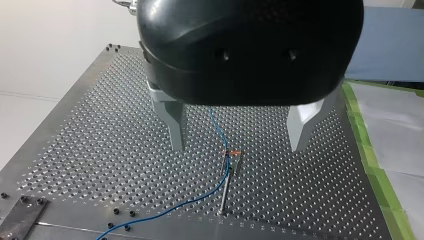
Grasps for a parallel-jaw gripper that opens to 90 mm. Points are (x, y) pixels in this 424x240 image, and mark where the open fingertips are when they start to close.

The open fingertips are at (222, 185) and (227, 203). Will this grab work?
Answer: Yes

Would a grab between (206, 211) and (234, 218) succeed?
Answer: No

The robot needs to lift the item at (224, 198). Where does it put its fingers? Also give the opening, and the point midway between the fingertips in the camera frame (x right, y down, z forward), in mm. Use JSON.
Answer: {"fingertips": [[217, 193], [232, 196]], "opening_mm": 28, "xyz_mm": [18, 123, 572]}

